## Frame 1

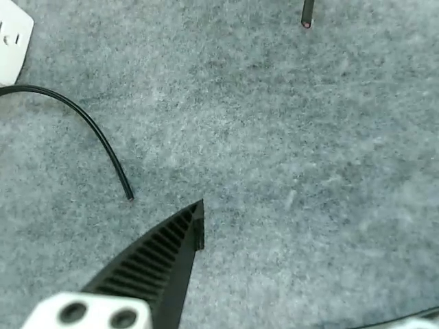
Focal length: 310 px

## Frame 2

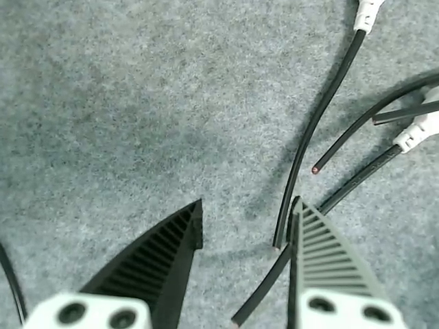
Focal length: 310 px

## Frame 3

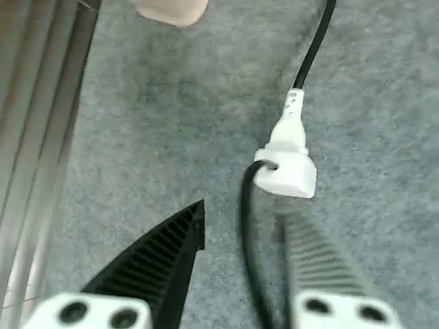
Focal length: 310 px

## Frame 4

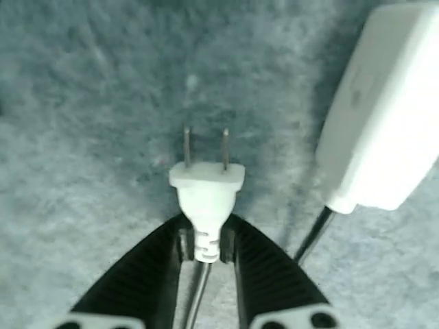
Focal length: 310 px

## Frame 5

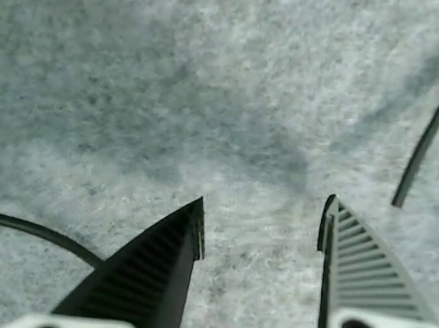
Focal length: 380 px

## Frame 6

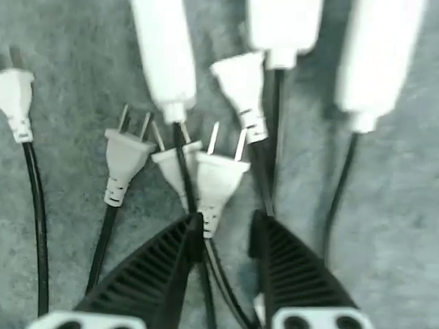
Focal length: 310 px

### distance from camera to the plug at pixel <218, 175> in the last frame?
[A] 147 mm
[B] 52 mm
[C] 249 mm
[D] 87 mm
[A] 147 mm

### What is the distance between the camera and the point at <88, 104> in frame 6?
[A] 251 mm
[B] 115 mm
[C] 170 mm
[C] 170 mm

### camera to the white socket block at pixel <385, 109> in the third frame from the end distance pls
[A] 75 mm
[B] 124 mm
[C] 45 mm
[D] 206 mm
[A] 75 mm

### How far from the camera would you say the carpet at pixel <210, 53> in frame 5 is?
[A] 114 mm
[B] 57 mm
[A] 114 mm

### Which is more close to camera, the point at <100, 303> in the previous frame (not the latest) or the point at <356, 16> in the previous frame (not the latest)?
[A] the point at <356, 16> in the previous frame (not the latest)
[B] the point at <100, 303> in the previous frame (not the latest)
[B] the point at <100, 303> in the previous frame (not the latest)

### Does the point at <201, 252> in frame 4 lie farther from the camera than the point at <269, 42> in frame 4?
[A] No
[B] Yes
[B] Yes

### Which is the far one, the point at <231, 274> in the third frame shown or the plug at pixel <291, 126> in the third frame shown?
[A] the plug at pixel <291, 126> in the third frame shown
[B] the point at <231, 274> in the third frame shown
[B] the point at <231, 274> in the third frame shown

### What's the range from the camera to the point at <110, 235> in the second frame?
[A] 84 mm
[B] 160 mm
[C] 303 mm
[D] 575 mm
[B] 160 mm

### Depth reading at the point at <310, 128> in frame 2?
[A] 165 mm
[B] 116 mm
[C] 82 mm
[A] 165 mm

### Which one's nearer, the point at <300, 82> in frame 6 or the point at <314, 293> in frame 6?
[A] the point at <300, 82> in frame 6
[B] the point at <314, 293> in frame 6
[B] the point at <314, 293> in frame 6

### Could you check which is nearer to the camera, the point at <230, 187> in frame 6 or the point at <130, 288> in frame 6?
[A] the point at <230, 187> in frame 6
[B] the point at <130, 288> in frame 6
[B] the point at <130, 288> in frame 6

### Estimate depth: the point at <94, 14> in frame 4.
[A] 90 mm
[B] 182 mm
[A] 90 mm

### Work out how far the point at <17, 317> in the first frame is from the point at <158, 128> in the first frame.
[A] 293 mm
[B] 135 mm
[B] 135 mm

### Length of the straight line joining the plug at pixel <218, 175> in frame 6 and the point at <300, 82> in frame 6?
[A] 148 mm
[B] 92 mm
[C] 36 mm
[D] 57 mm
[D] 57 mm

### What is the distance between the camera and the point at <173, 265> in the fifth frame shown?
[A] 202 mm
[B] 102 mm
[B] 102 mm

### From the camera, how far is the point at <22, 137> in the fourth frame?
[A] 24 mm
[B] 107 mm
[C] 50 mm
[B] 107 mm

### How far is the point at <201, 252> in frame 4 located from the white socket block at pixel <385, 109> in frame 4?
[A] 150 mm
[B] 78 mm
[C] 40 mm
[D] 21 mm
[B] 78 mm

